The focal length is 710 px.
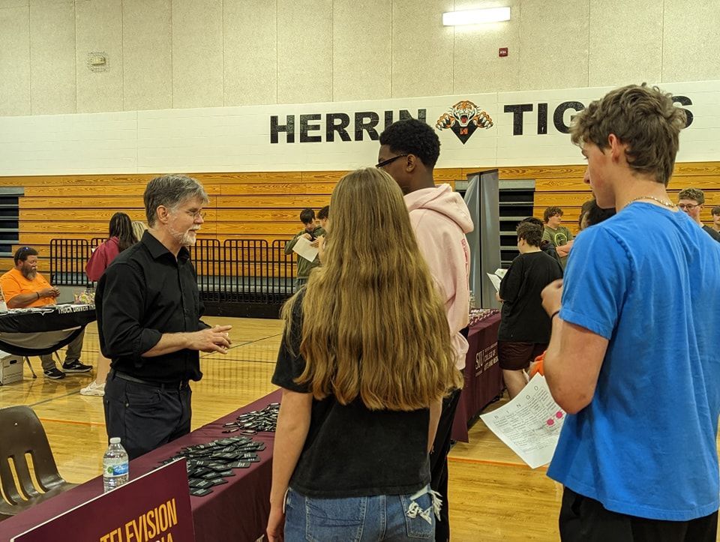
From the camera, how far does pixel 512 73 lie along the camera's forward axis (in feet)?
38.1

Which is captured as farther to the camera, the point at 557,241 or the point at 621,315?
the point at 557,241

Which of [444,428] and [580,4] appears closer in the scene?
[444,428]

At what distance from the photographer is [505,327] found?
558 centimetres

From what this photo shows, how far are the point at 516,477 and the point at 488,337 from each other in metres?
1.76

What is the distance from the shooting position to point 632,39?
36.4 ft

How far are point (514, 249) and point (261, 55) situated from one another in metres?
5.73

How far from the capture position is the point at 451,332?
7.82ft

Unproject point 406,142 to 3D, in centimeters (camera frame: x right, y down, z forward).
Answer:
(16, -44, 246)

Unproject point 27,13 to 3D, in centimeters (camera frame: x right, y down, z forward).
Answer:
(-652, -505, 1402)

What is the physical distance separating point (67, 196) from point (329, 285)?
551 inches

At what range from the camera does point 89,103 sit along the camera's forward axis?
1382cm

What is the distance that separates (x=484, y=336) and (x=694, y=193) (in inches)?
76.9

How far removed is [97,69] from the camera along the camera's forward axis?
45.0 ft

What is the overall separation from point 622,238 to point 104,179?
13876 millimetres

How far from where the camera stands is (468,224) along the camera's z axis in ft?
8.14

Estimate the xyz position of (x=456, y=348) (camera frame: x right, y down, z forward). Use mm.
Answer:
(325, 260, 2410)

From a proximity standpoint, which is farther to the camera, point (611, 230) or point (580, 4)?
point (580, 4)

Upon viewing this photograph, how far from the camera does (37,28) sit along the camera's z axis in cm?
1400

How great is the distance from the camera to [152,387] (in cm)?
274

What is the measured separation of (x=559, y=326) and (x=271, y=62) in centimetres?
1238

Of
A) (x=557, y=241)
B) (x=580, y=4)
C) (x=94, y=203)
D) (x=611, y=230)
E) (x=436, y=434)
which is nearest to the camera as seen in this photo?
(x=611, y=230)

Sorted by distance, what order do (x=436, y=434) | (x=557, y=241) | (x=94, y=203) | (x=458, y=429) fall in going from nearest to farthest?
(x=436, y=434)
(x=458, y=429)
(x=557, y=241)
(x=94, y=203)
